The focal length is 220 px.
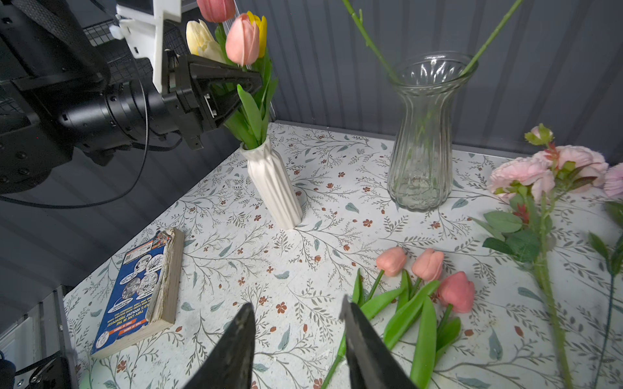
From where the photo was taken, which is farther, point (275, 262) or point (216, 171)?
point (216, 171)

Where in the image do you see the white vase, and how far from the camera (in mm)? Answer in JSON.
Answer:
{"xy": [274, 188], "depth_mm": 368}

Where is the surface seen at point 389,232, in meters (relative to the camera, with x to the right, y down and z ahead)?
(0.152, 0.068, 0.378)

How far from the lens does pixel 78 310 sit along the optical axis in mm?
449

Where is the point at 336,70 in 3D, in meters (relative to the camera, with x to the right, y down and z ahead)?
(0.089, -0.284, 0.554)

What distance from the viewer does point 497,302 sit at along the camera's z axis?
0.274 m

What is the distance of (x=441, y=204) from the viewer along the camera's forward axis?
371 mm

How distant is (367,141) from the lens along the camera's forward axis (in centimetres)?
57.2

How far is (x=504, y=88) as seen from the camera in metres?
0.372

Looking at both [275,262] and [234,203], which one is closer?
[275,262]

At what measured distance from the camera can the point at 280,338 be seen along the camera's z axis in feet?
1.027

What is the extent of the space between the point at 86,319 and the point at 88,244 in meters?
0.192

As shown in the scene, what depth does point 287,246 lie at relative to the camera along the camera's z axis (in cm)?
41.7

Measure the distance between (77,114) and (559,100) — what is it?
0.634 metres

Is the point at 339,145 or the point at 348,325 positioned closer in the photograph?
the point at 348,325

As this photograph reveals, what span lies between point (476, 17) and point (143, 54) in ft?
1.527

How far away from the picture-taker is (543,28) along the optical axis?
308 millimetres

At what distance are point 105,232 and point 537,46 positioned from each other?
3.070 ft
